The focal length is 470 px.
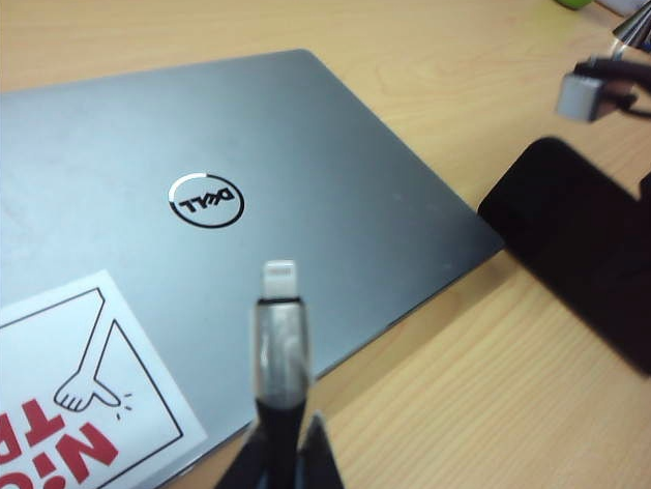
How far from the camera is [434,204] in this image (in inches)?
12.54

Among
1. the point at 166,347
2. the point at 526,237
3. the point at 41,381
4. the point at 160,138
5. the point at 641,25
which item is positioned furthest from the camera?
the point at 641,25

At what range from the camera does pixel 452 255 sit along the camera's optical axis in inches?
11.59

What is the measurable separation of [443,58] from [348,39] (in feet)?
0.362

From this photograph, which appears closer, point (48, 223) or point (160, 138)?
point (48, 223)

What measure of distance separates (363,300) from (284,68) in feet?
0.678

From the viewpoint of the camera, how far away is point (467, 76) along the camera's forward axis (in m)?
0.494

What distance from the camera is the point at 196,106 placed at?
0.307 meters

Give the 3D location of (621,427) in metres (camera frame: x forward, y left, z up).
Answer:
(0.274, -0.174, -0.108)

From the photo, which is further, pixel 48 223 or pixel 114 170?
pixel 114 170

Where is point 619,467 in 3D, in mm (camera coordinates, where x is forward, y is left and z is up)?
(257, -163, -124)

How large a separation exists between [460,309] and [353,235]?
0.084 metres

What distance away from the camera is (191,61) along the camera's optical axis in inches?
14.60

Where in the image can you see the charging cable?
(276, 347)

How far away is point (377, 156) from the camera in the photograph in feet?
1.088

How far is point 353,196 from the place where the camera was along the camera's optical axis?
300mm

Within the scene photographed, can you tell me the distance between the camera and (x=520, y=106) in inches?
19.20

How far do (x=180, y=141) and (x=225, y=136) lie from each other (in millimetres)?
28
